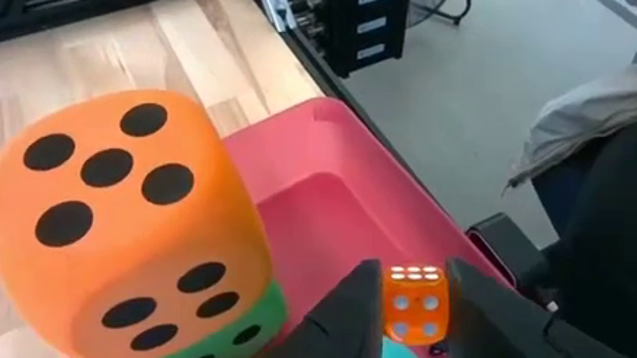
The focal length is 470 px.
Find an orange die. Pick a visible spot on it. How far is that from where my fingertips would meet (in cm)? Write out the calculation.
Where the fingertips would meet: pixel (415, 275), depth: about 11.0 cm
Orange die: pixel (415, 288), depth: about 9.8 cm
Ahead = object depth - fingertip depth = 9.8 - 11.0 = -1.2 cm
Right of the fingertips: about -0.1 cm
Down from the fingertips: about 0.1 cm
Distance = sqrt(ahead^2 + right^2 + down^2) = sqrt((-1.2)^2 + (-0.1)^2 + 0.1^2) = 1.2 cm
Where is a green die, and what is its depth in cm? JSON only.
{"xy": [230, 347], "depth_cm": 24.7}
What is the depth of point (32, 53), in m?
0.428
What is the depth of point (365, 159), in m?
0.317
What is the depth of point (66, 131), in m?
0.166
